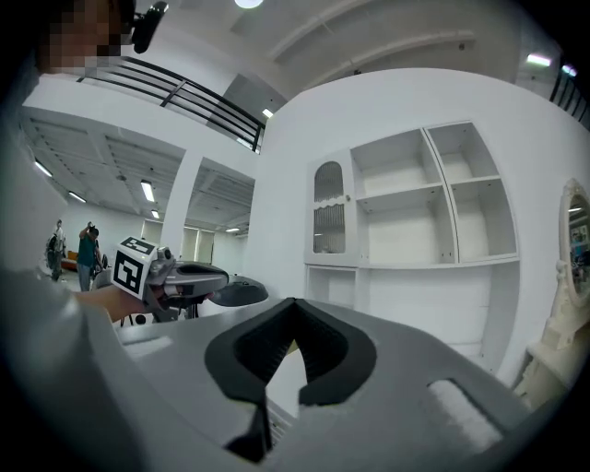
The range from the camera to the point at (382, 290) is 0.664 metres.
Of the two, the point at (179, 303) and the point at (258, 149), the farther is the point at (258, 149).
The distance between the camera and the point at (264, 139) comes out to 1.906 metres.
